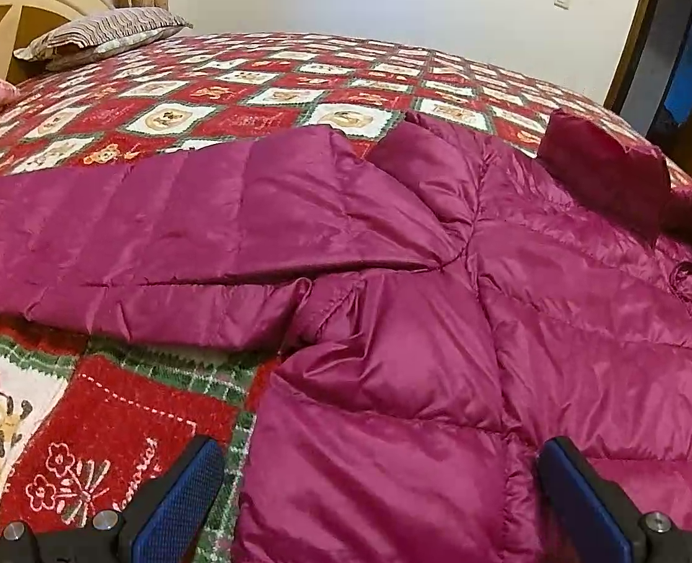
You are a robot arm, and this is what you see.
The distance between the lens and the spot at pixel column 91, row 469 is 9.6 centimetres.
Looking at the spot at pixel column 185, row 335 and the spot at pixel column 345, row 229, the camera sits closer to the spot at pixel column 185, row 335.
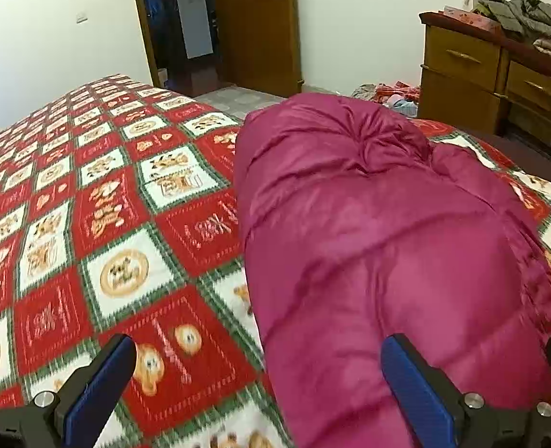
The distance between the lens and the magenta jacket at column 374, row 246 is 13.6 centimetres.
Looking at the spot at pixel column 443, row 332 and the bed at column 50, row 225, the camera sits closer to the spot at pixel column 443, row 332.
